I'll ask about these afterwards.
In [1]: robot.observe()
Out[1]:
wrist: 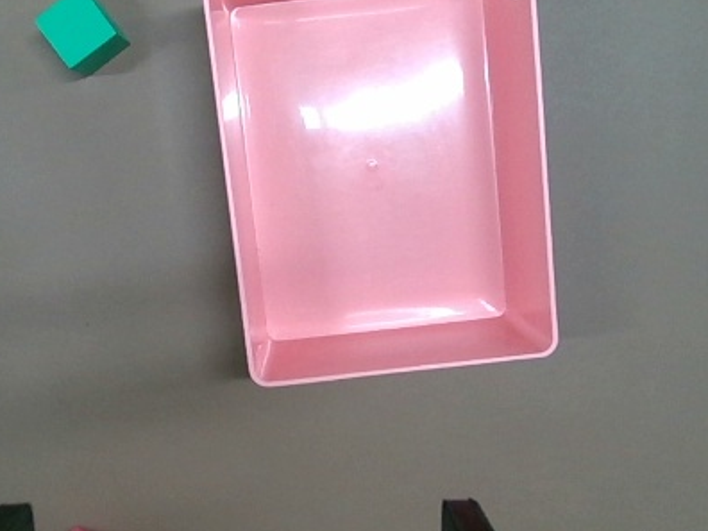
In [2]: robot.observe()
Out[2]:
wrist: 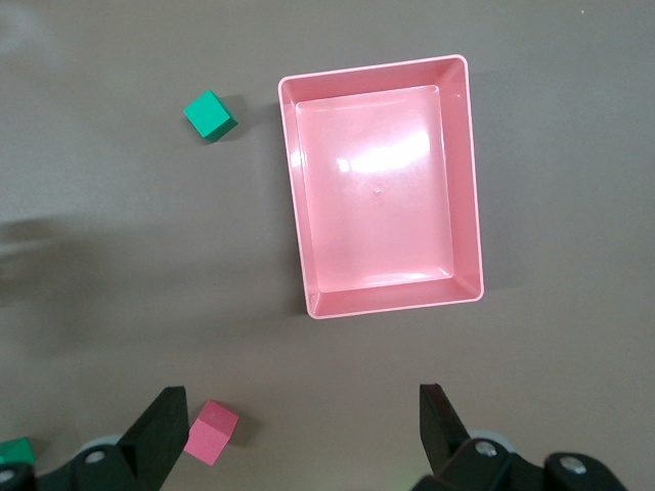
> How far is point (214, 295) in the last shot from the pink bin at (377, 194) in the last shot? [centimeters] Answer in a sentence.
distance from point (214, 295) in the last shot to the pink bin at (377, 194) in the last shot is roughly 30.8 cm
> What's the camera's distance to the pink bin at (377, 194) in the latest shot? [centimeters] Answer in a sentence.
The pink bin at (377, 194) in the latest shot has a depth from the camera of 61.8 cm.
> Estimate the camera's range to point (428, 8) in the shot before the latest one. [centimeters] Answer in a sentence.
The scene depth at point (428, 8) in the shot before the latest one is 60.4 cm.
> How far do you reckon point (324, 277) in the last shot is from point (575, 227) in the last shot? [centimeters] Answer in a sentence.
Taking depth into account, point (324, 277) in the last shot and point (575, 227) in the last shot are 40.4 cm apart.
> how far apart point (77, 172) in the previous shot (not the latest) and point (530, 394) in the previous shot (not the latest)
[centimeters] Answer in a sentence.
A straight line from point (77, 172) in the previous shot (not the latest) to point (530, 394) in the previous shot (not the latest) would be 46.4 cm long.
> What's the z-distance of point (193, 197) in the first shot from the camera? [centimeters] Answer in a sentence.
The z-distance from the camera to point (193, 197) in the first shot is 61.3 cm.
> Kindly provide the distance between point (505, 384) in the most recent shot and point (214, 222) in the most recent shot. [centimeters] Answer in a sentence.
The Euclidean distance from point (505, 384) in the most recent shot to point (214, 222) in the most recent shot measures 54.9 cm.
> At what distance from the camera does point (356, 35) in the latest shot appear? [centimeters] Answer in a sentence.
Point (356, 35) in the latest shot is at a depth of 58.5 cm.
